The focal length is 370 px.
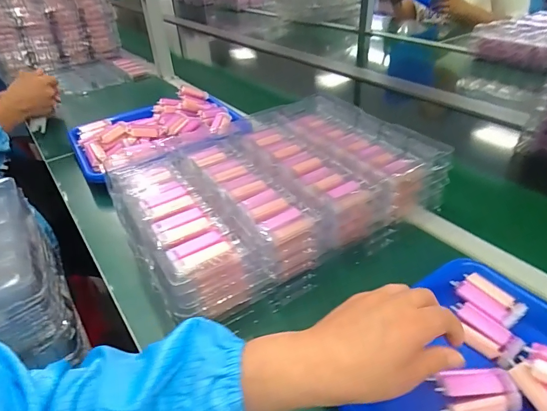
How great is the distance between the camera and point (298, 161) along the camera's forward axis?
1.853ft

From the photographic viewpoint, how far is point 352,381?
0.262 m

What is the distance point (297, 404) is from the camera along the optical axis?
270 millimetres

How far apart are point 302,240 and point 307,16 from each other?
1721 millimetres

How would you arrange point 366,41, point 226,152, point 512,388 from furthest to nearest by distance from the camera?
point 366,41 → point 226,152 → point 512,388

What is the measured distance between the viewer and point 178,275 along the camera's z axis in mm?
355

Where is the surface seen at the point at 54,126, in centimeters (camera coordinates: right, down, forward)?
(-53.8, -19.5, 91.5)

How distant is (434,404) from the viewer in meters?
0.332

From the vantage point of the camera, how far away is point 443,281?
427 millimetres

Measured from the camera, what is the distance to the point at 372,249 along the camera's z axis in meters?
0.501

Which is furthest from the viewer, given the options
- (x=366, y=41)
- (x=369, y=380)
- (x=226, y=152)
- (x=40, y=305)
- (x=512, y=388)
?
(x=366, y=41)

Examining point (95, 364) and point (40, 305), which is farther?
point (40, 305)

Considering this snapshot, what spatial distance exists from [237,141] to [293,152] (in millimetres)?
102

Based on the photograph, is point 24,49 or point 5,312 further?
point 24,49

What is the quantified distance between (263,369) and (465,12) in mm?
1904

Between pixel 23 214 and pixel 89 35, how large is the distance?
1100 millimetres

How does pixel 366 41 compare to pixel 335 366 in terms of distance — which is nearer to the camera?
pixel 335 366

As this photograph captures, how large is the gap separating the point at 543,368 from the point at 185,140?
2.025ft

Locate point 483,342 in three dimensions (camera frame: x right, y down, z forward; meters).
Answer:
(0.212, 0.138, 0.374)

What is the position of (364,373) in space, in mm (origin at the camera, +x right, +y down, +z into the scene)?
(64, 118, 261)

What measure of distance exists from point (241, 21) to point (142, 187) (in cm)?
214.2

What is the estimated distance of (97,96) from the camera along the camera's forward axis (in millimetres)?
1162

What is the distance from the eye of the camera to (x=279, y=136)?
629 millimetres
